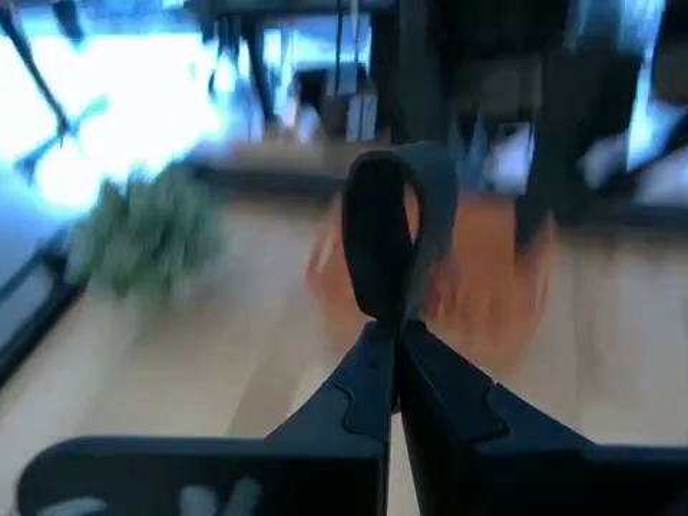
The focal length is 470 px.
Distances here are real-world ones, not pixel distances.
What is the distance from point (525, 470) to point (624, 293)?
1.571ft

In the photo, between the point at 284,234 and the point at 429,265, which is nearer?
the point at 429,265

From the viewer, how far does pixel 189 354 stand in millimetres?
451

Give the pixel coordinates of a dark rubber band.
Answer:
(397, 228)

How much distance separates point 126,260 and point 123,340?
0.403 feet

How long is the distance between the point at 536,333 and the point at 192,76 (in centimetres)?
316.5

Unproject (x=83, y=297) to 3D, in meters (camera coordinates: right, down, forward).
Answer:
(-0.297, 0.045, 0.521)

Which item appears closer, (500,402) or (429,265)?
(500,402)

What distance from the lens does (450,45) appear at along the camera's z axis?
196 mm

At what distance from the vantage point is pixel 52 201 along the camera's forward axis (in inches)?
87.58

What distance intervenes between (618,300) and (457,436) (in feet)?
1.50

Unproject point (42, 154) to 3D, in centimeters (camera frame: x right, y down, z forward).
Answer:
(-169.3, -58.2, 255.8)

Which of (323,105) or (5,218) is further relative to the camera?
(5,218)

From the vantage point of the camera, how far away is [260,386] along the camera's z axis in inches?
16.46

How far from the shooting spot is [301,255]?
533 millimetres

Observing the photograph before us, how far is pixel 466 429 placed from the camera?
6.1 cm

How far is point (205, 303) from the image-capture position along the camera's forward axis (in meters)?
0.50

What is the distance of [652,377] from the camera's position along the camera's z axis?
387 millimetres
